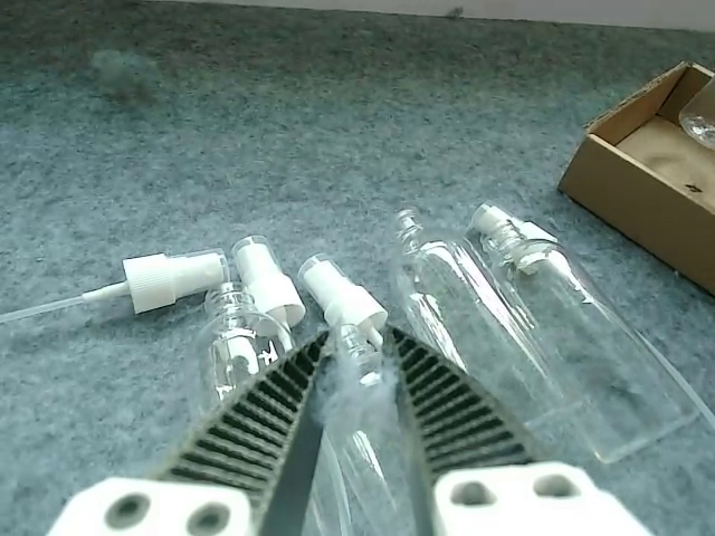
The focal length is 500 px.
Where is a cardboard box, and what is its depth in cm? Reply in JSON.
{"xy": [637, 172], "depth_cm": 27.1}
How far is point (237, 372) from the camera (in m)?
0.174
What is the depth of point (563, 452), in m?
0.206
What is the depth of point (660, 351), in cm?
24.6
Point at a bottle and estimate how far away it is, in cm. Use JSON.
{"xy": [637, 399], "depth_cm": 22.7}
